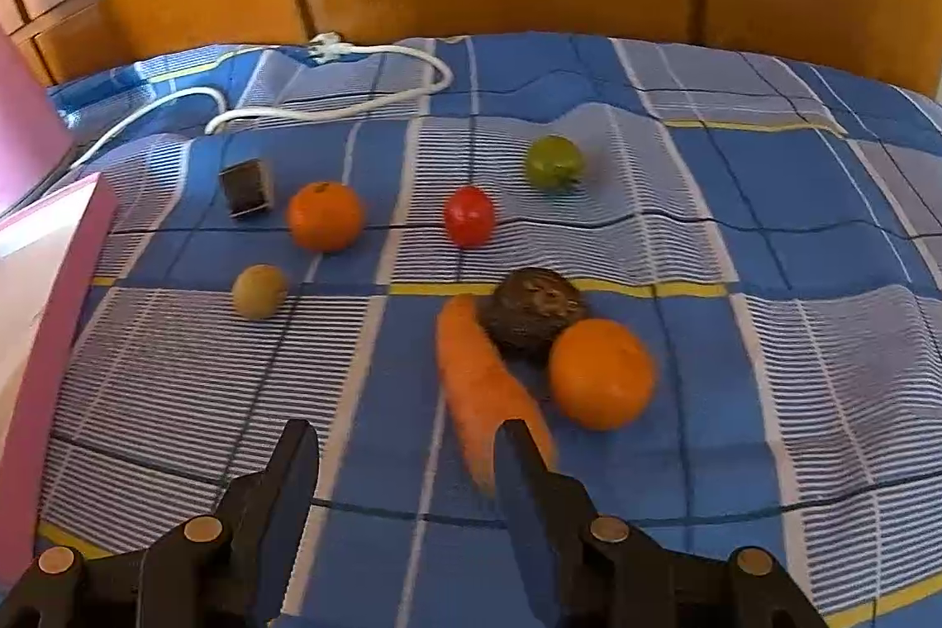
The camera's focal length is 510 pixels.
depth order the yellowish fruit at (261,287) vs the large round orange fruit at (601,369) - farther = yellowish fruit
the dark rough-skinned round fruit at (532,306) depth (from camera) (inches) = 7.5
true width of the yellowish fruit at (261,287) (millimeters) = 26
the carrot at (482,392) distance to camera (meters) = 0.167
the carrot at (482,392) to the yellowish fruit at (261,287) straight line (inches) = 4.6
